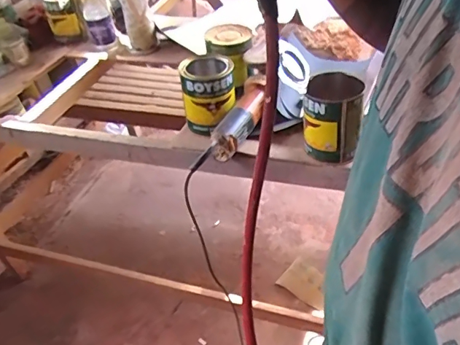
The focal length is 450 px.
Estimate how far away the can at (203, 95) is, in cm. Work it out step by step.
Edge pixels: (206, 54), (206, 136)
Actual size ≈ 16.7 cm
Size in the image = 136 - 54 = 82 px
Distance from the camera = focal length · actual size / size in the image = 450 · 16.7 / 82 = 91.6 cm
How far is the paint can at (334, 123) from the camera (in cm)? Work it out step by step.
Edge pixels: (335, 71), (328, 163)
Actual size ≈ 16.6 cm
Size in the image = √((335 - 328)² + (163 - 71)²) = 92 px
Distance from the camera = focal length · actual size / size in the image = 450 · 16.6 / 92 = 81.2 cm
